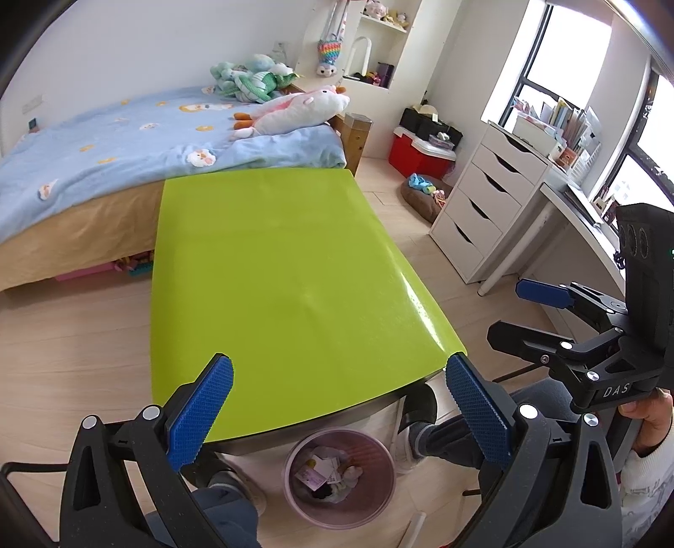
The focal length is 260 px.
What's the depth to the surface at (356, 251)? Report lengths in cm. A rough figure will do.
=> Looks like 48 cm.
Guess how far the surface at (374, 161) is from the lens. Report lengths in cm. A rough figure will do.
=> It's 178 cm away.
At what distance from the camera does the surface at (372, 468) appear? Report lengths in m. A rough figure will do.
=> Close to 0.46 m.
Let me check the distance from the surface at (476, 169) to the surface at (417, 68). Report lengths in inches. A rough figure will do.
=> Roughly 43 in in a straight line.
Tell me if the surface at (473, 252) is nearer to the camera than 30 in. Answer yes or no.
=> No
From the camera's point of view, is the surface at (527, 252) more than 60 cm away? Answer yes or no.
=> Yes
